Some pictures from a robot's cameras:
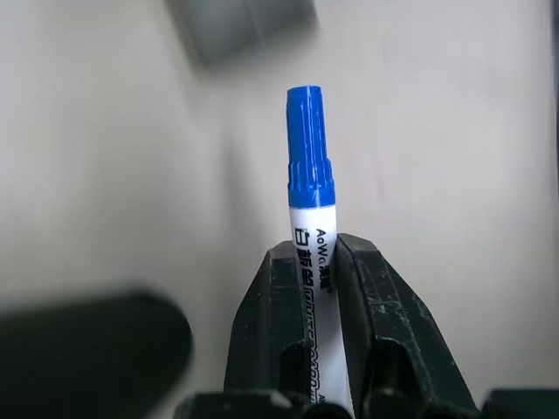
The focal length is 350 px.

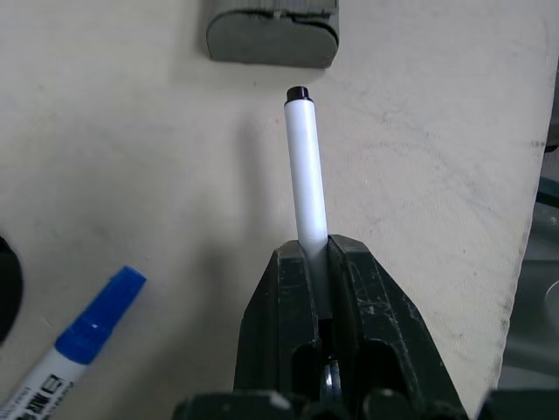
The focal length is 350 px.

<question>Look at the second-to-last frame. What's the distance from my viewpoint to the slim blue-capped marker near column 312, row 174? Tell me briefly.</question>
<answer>Roughly 9.1 cm from the viewpoint.</answer>
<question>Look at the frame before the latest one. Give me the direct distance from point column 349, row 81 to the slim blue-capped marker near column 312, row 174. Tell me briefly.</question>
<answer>Around 8.5 cm.</answer>
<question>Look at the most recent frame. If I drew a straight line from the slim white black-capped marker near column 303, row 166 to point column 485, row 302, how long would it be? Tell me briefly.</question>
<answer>approx 9.4 cm</answer>
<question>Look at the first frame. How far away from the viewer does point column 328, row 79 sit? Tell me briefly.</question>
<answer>Depth: 15.7 cm.</answer>
